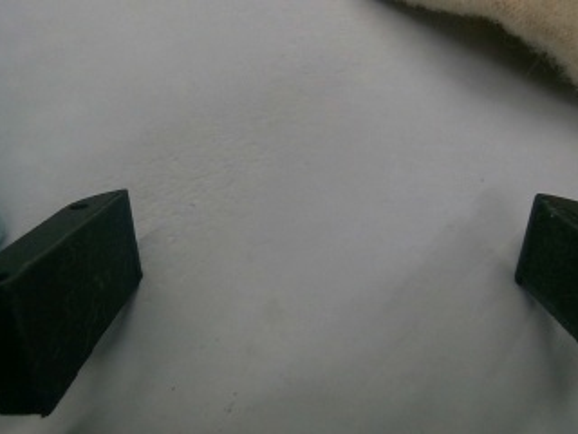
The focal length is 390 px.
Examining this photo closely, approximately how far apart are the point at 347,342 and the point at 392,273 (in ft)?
0.066

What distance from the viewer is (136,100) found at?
0.118 metres

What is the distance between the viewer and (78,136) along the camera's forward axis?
0.368 ft

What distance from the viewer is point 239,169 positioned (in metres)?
0.108

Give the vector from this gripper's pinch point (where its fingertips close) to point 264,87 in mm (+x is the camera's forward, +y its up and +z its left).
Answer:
(8, 46, 22)

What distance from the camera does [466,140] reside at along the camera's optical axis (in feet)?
0.369

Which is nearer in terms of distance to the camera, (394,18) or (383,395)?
(383,395)

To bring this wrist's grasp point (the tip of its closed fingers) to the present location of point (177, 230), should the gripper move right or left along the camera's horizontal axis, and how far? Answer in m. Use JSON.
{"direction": "left", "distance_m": 0.042}

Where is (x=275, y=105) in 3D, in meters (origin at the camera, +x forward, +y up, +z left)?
(0.117, 0.033, 0.004)

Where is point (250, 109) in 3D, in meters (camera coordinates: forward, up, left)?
(0.117, 0.032, 0.011)

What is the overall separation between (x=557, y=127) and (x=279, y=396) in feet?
0.361

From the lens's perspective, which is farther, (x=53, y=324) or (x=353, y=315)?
(x=353, y=315)

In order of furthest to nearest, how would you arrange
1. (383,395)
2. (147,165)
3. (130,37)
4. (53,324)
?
(130,37) → (147,165) → (383,395) → (53,324)

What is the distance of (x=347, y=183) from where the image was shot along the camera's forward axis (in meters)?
0.106

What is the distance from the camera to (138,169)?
108mm

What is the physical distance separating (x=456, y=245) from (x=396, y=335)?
2.9 centimetres

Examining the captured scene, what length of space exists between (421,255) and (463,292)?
0.042ft

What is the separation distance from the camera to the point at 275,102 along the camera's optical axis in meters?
0.118

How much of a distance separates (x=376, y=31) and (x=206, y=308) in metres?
0.104

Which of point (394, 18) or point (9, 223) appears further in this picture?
point (394, 18)

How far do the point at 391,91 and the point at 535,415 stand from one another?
0.093 m

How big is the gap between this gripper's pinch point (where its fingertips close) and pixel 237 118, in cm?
4.6

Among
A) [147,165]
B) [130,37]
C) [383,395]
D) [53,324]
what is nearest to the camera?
[53,324]

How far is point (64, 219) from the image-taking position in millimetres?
72

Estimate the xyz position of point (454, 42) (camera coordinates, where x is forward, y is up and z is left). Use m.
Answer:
(0.128, 0.058, -0.055)

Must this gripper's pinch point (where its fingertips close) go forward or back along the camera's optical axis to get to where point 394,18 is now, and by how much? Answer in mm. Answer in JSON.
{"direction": "forward", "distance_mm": 21}

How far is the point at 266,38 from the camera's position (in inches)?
5.07
